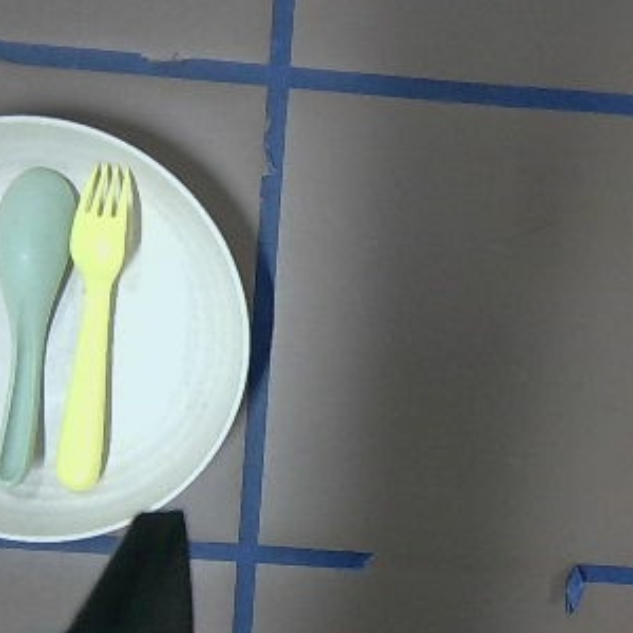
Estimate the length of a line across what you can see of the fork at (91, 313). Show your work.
Physical size ≈ 15.6 cm
Opposite edges: (72, 488), (108, 165)
Size in the image = sqrt((108 - 72)^2 + (488 - 165)^2) = 325 px
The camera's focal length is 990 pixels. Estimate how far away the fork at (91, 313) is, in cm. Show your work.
Distance from the camera = focal length * physical size / size in the image = 990 * 15.6 / 325 = 47.5 cm
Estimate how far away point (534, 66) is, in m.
0.46
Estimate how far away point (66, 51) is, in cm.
45.5
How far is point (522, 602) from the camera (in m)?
0.52
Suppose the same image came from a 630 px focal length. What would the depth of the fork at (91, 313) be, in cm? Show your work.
Distance from the camera = focal length * physical size / size in the image = 630 * 15.6 / 325 = 30.2 cm
